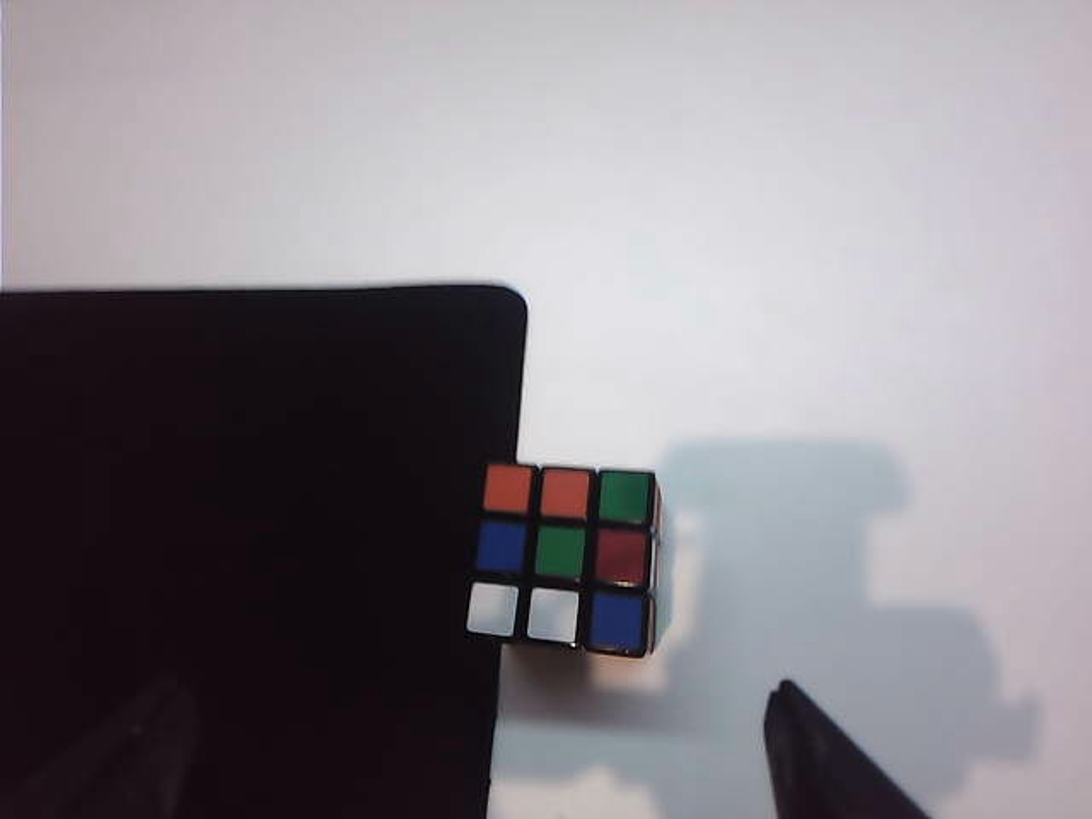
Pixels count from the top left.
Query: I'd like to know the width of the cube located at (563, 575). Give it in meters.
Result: about 0.058 meters
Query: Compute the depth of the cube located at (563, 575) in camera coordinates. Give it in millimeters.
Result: about 243 millimeters
